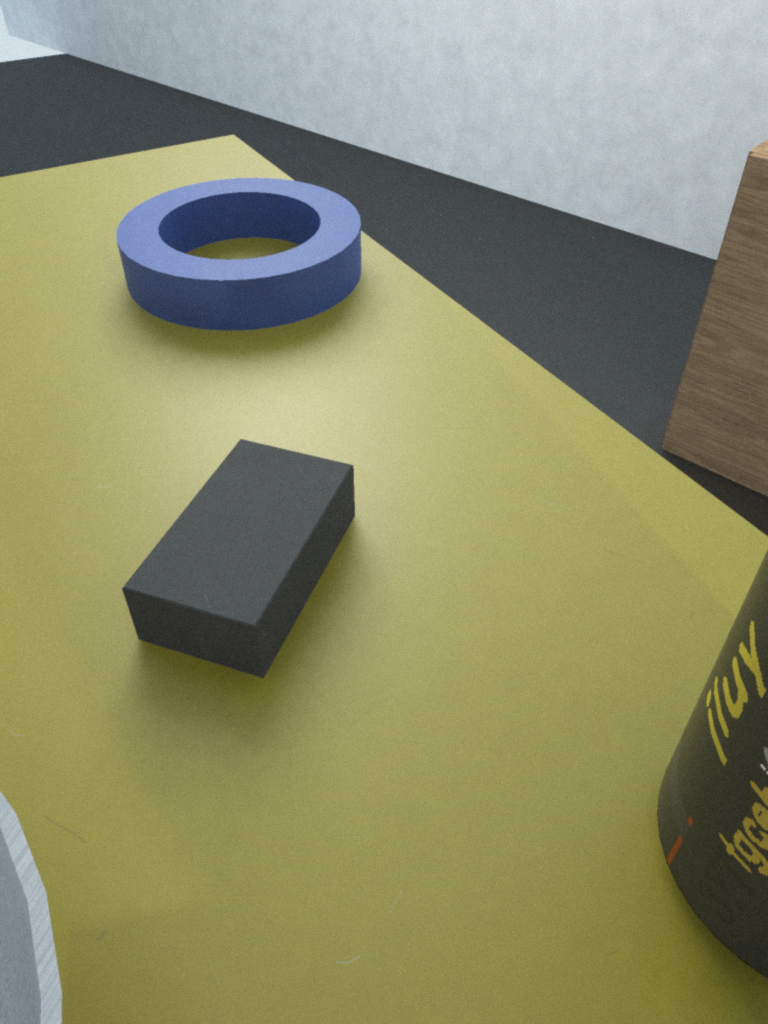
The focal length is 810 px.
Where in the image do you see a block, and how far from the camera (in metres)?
(243, 557), 0.225 metres

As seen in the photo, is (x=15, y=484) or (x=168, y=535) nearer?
(x=168, y=535)

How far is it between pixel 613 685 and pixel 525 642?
2.7cm

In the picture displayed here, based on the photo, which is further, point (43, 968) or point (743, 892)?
point (743, 892)

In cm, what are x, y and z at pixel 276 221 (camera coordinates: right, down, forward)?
(-5.6, -15.0, 41.9)

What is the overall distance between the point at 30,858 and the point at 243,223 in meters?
0.352

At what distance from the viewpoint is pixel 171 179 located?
486 millimetres

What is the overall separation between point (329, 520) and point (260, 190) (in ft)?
0.788

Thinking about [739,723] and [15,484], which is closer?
[739,723]

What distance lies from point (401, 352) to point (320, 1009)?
0.814 feet

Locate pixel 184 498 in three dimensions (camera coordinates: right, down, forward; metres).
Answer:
(-0.068, -0.005, 0.277)

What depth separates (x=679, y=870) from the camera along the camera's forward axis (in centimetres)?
17.6

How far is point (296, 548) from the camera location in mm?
228

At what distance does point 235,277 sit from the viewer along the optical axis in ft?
1.127

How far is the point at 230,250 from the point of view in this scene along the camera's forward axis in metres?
0.416

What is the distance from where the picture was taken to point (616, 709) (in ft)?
0.708

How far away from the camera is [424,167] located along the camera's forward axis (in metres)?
2.843

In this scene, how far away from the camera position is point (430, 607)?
0.793ft
